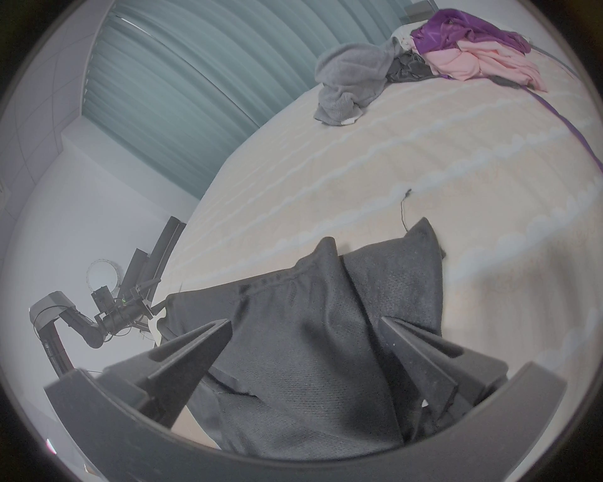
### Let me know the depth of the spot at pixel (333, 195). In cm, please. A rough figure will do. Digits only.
18

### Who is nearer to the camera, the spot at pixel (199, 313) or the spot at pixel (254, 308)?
spot at pixel (254, 308)

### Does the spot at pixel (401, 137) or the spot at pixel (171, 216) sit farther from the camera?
spot at pixel (171, 216)

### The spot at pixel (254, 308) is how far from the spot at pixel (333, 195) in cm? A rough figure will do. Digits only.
15

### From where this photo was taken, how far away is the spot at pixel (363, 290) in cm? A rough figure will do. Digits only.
10

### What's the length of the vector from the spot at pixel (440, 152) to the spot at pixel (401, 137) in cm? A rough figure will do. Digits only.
5

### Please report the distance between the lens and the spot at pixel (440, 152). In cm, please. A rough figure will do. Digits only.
11

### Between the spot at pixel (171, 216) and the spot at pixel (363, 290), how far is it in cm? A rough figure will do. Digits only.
265

